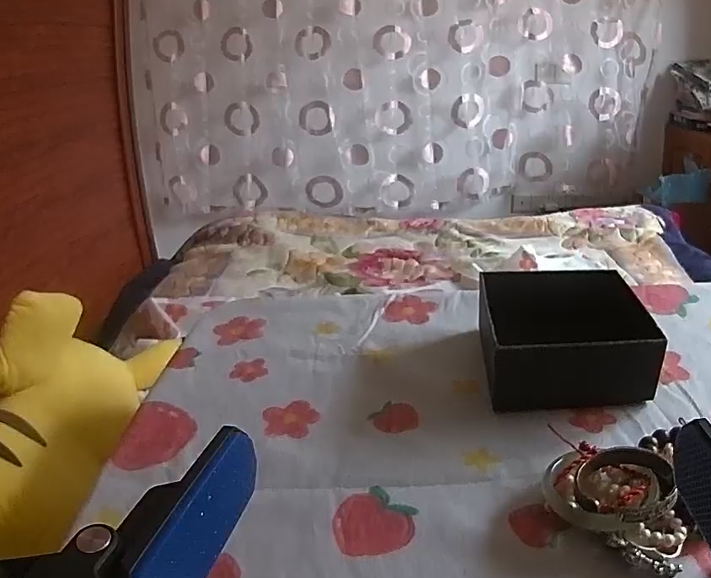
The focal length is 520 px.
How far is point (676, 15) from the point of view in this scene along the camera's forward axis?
5.812ft

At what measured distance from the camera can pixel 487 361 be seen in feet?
1.245

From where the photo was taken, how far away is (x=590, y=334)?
1.382 feet

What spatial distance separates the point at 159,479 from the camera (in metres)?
0.324

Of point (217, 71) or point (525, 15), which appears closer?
point (525, 15)

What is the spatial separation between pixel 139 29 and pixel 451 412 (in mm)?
2226

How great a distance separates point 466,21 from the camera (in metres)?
1.881

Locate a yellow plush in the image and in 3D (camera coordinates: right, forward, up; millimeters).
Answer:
(32,425), at (-404, 529, -162)

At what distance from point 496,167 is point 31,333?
1974 mm

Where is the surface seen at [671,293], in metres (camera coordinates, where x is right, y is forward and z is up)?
(0.339, 0.486, -0.006)

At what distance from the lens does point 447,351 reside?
1.440 ft

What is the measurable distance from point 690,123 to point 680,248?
1.080 metres

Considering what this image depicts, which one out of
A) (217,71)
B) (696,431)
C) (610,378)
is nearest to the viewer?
(696,431)

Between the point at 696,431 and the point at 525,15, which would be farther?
the point at 525,15

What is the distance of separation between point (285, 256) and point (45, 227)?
23.80 inches

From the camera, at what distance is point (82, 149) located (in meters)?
1.010

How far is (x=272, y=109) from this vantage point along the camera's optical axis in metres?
2.073

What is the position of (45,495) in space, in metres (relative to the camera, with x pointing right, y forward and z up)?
(-0.365, 0.478, -0.227)
